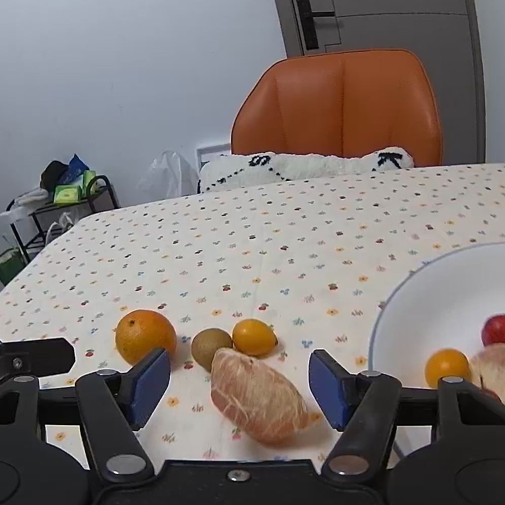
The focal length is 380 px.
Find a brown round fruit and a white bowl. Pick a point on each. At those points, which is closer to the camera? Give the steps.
Brown round fruit: pixel (208, 340), depth ≈ 23.6 cm
White bowl: pixel (440, 308), depth ≈ 20.8 cm
Depths: 20.8 < 23.6
Answer: white bowl
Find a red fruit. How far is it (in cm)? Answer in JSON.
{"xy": [500, 329], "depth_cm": 17.5}
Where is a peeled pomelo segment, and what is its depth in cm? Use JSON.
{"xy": [254, 395], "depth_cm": 18.5}
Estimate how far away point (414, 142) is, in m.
0.612
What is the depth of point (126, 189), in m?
1.924
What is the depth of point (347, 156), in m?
0.783
